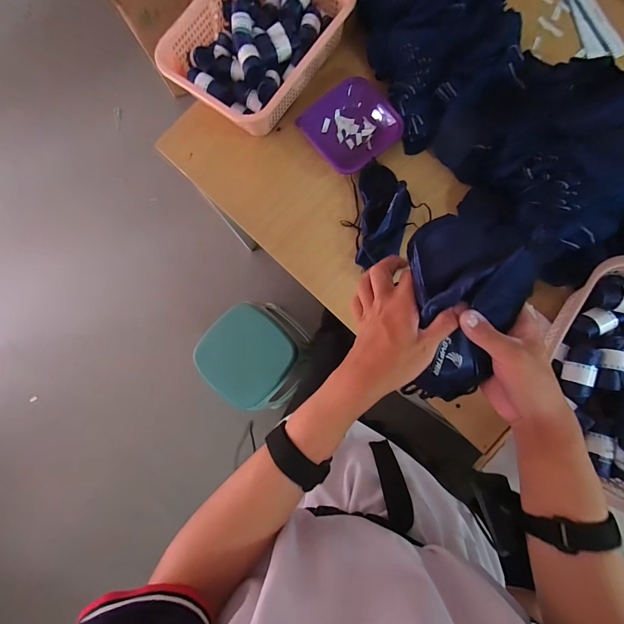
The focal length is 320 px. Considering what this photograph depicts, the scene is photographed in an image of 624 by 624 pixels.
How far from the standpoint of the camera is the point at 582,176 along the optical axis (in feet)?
1.564

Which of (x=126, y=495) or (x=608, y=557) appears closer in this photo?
(x=608, y=557)

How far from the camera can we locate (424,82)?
621mm

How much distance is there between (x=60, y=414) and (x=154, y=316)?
0.880 metres

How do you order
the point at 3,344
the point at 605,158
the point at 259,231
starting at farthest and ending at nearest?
the point at 3,344 → the point at 259,231 → the point at 605,158

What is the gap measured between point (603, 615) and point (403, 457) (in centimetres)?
24.3

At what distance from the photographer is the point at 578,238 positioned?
1.763 feet

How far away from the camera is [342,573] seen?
10.50 inches

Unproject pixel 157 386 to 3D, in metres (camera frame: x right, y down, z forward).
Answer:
(-1.079, 0.523, 2.244)

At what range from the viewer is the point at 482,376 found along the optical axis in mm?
334

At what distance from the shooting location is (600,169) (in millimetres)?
466

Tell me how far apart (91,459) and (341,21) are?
2.610 m

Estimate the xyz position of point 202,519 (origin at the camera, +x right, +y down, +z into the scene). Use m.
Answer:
(-0.098, 0.186, 0.287)

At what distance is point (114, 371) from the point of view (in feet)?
7.318

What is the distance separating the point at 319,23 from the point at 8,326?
7.442 feet

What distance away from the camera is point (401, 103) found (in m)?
0.647

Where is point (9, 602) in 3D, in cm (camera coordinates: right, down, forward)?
(-168.3, 161.4, 178.7)

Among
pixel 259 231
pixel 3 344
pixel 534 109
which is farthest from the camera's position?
pixel 3 344

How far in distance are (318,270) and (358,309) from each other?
0.350 m

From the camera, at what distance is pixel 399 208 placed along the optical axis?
0.642 metres

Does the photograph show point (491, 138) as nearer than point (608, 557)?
No

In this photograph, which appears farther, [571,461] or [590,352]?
[590,352]

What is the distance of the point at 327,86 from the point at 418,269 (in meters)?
0.605
